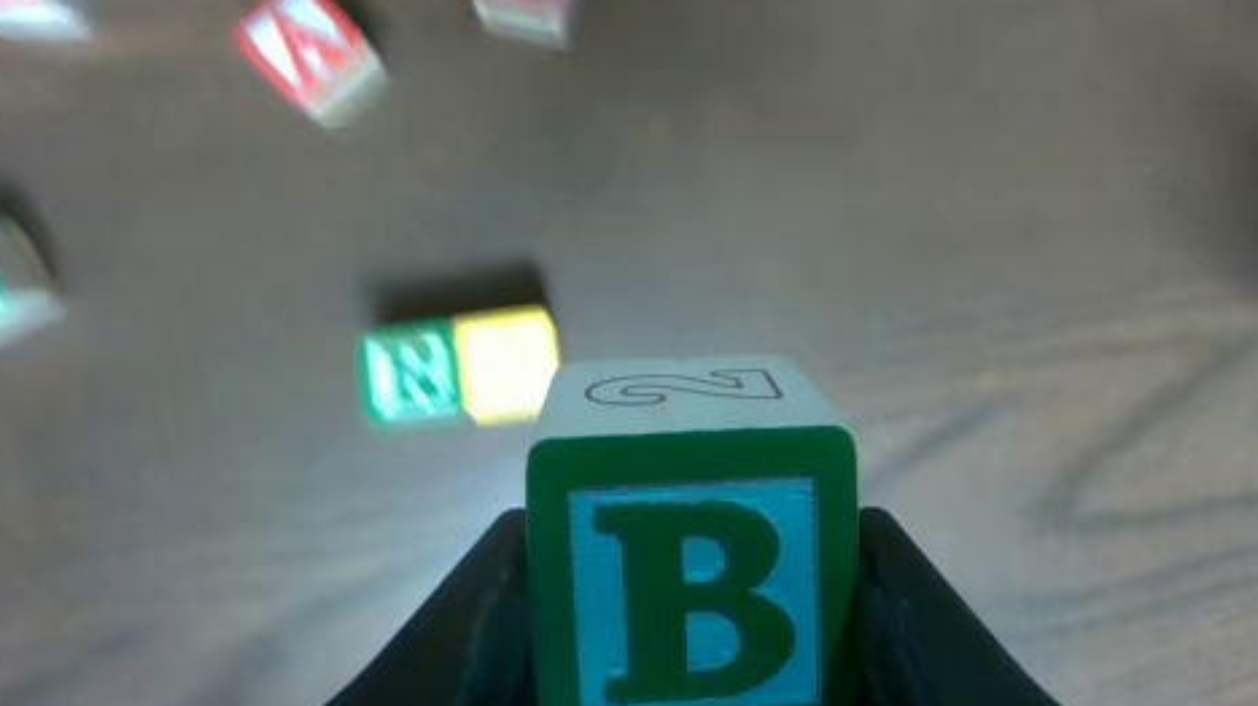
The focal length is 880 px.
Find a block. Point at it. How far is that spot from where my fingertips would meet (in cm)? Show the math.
Where the fingertips would meet: pixel (668, 564), depth ≈ 9.5 cm
Block: pixel (690, 459), depth ≈ 7.7 cm
Forward = object depth − fingertip depth = 7.7 − 9.5 = -1.8 cm
Right of the fingertips ≈ 0.2 cm
Down from the fingertips ≈ -1.6 cm
Distance = √(forward² + right² + down²) = √((-1.8)² + 0.2² + (-1.6)²) = 2.4 cm
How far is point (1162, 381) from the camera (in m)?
0.334
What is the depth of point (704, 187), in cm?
31.4
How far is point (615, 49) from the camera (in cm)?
31.2
